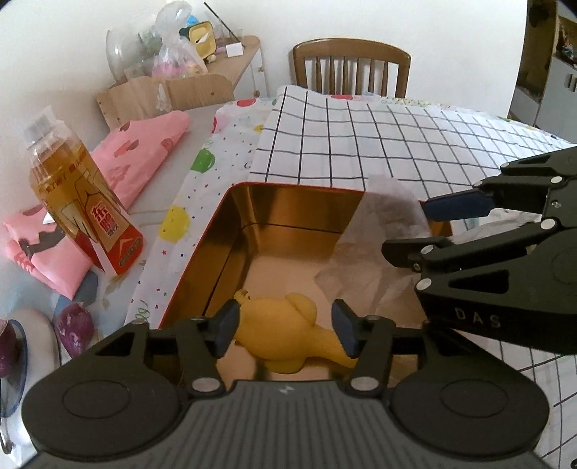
Based on this photo, what's the distance between the yellow soft toy at x=284, y=331 and the spot at pixel x=235, y=276?
A. 0.306 m B. 0.051 m C. 0.093 m D. 0.169 m
-> C
Based on this photo, what's the distance between the tea bottle at x=75, y=202 and the open gold tin box at x=289, y=205?
A. 0.371 m B. 0.054 m C. 0.103 m D. 0.196 m
-> D
Based on this photo, what's the distance between the checked tablecloth at x=379, y=144 and the spot at pixel x=96, y=184?
A. 0.531 m B. 0.360 m
-> B
Based on this photo, what's the distance between the spot at pixel x=497, y=377 and the wooden chair at x=353, y=49?
A. 1.913 m B. 1.116 m
-> B
Based on this photo, what's the distance between the pink folded cloth at x=144, y=151 and the spot at pixel x=96, y=161?
A. 0.261 m B. 0.157 m
-> B
Based on this photo, what's the distance between the spot at pixel x=187, y=249 and the spot at pixel x=244, y=256?
A. 0.245 m B. 0.126 m C. 0.065 m D. 0.033 m
-> C
what's the gap in depth from the spot at pixel x=235, y=276 to the pink folded cloth at x=144, y=151
A. 0.130 m B. 0.081 m C. 0.337 m D. 0.209 m
-> A
